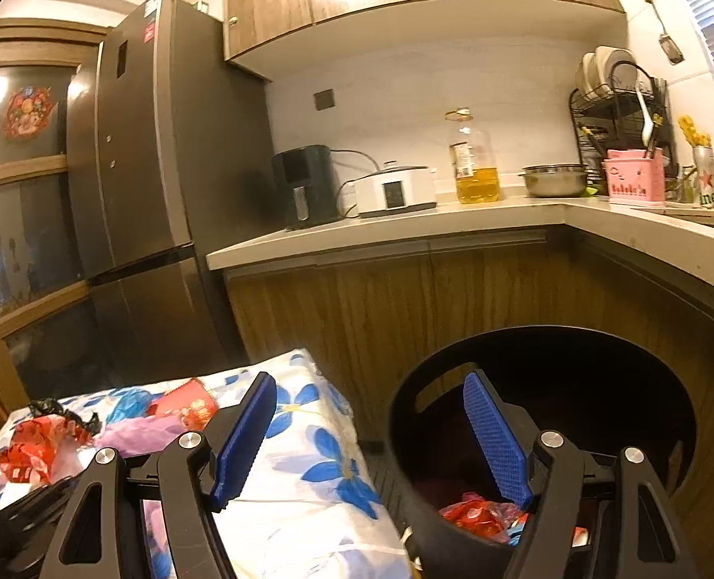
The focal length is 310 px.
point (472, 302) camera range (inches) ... 29.0
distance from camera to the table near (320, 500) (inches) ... 8.3
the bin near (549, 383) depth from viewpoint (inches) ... 10.0
